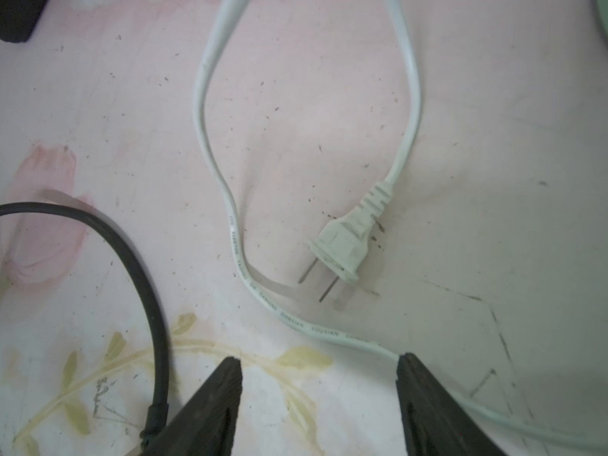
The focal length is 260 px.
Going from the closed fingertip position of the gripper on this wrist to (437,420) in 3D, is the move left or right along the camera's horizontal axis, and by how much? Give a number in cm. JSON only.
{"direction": "right", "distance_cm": 2.9}

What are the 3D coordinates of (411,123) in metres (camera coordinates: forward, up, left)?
(0.116, 0.045, -0.050)

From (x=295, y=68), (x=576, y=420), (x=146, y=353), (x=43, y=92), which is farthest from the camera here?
(x=43, y=92)

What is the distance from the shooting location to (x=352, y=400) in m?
0.117

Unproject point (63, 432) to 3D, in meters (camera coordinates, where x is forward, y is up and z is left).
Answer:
(0.182, -0.128, 0.161)

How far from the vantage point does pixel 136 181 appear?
6.96 inches

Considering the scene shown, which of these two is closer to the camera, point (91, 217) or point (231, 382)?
point (231, 382)

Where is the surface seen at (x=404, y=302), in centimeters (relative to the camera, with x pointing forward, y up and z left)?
(11.2, -3.1, -4.5)

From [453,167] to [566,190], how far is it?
0.134 feet

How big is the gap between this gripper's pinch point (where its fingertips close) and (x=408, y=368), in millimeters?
32

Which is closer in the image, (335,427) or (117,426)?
(335,427)

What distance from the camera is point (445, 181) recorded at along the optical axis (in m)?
0.110

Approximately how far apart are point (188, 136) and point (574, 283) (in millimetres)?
203

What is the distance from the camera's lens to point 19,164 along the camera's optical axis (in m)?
0.227

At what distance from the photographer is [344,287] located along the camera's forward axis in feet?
0.399

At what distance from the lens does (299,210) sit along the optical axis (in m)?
0.133

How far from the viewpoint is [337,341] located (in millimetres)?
120

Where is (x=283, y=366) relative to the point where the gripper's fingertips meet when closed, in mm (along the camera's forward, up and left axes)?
(34, -15, 15)

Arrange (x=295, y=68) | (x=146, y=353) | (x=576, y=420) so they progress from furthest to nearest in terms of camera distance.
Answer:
(x=146, y=353), (x=295, y=68), (x=576, y=420)

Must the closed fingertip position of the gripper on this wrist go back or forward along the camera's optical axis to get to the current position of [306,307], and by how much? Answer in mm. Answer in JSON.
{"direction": "forward", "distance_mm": 32}

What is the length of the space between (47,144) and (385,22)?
10.48 inches

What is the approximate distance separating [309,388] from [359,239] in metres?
0.071

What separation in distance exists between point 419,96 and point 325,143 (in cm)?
4.9

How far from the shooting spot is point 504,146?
0.103 meters

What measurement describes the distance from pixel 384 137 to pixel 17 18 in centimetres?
32.6

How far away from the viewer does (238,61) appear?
0.156 meters

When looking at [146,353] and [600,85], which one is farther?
[146,353]
